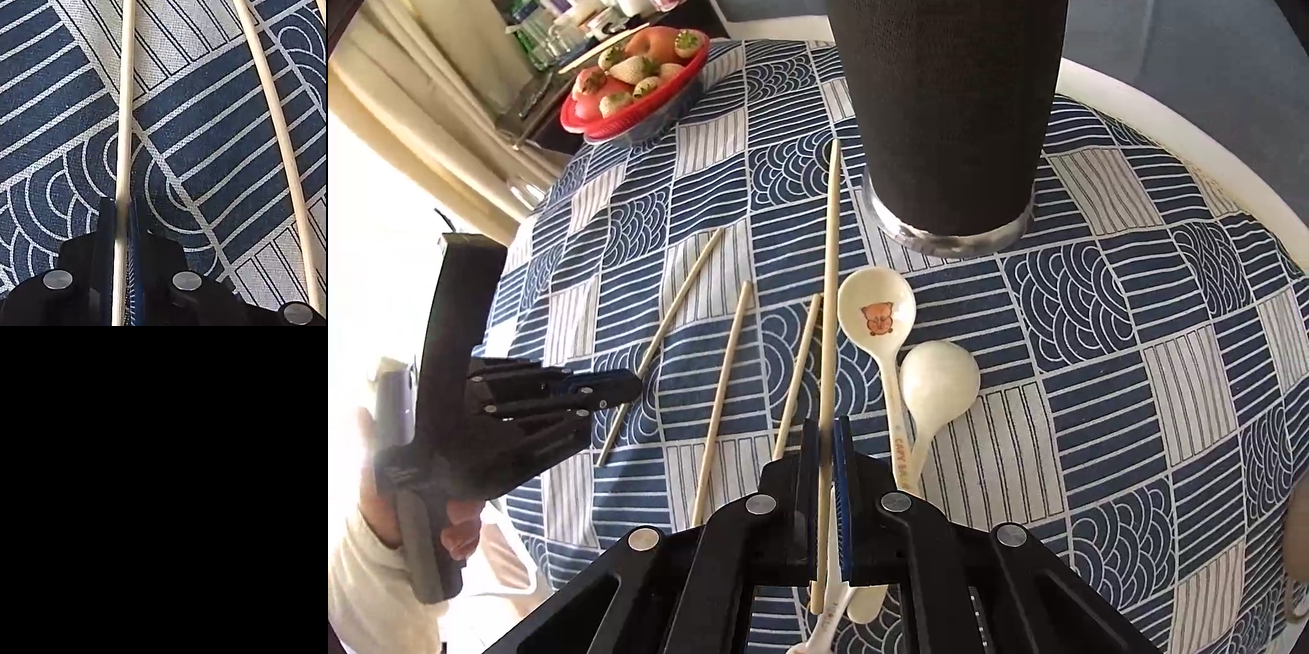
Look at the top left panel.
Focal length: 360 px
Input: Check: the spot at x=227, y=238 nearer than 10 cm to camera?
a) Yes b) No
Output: b
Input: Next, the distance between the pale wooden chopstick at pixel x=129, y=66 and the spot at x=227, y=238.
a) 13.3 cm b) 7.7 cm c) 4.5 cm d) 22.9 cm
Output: b
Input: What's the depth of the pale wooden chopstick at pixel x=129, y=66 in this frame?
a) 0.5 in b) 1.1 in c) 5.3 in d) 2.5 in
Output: c
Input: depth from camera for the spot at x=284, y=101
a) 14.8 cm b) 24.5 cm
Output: a
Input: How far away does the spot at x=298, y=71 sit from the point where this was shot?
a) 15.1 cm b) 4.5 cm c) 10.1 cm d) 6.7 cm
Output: a
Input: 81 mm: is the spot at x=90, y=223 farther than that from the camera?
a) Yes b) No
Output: a
